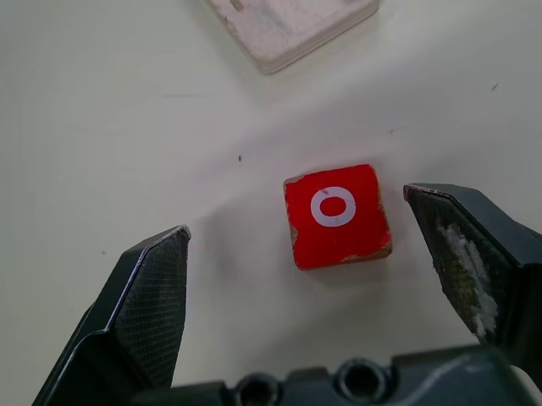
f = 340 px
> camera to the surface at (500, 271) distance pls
About 2.4 inches.
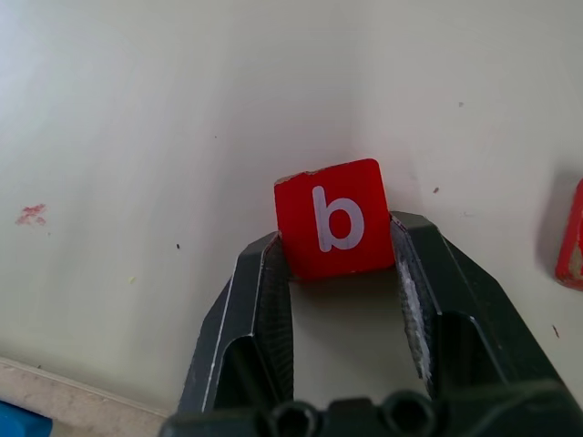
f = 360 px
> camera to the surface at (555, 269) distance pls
About 3.9 inches.
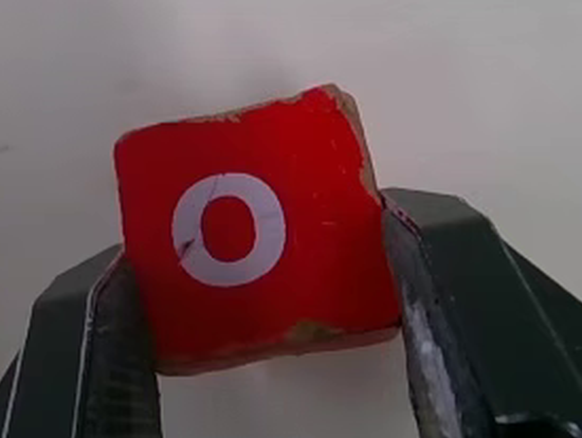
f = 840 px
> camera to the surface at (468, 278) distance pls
About 3.1 inches.
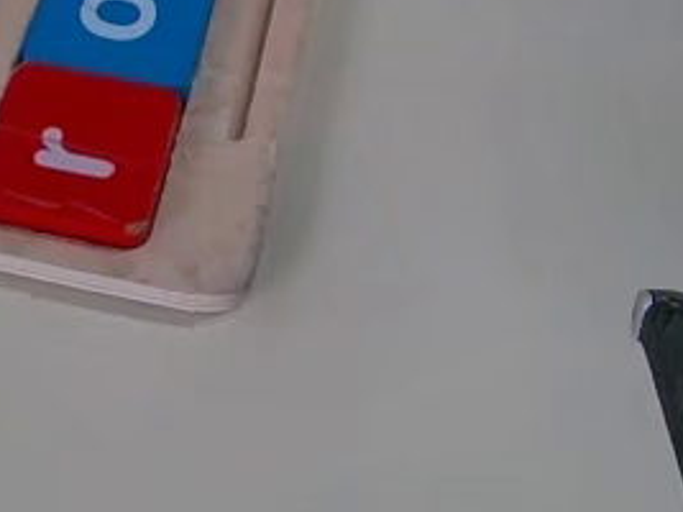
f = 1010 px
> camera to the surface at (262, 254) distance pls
About 6.6 inches.
